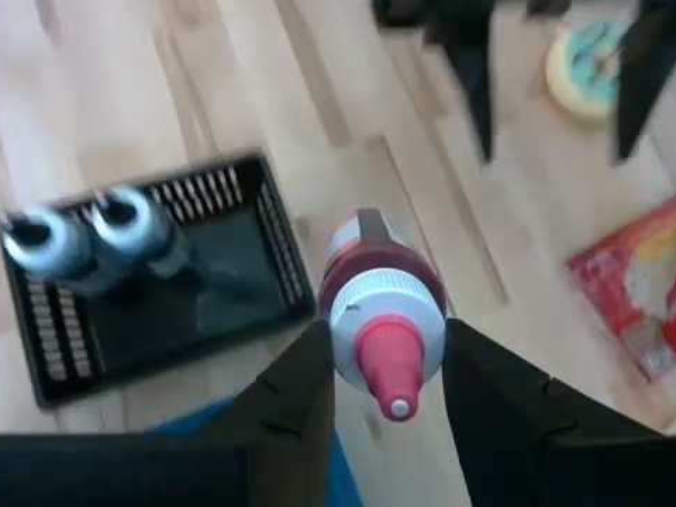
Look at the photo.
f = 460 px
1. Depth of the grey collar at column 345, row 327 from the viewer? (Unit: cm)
Estimated at 9.9 cm.
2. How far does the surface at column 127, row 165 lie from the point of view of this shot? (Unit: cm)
Looks like 33.1 cm.
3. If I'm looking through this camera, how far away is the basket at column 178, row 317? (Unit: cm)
Roughly 30.6 cm.
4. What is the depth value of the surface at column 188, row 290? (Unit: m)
Estimated at 0.311 m.
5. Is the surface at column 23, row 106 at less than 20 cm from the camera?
No
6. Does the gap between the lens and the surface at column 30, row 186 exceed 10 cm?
Yes
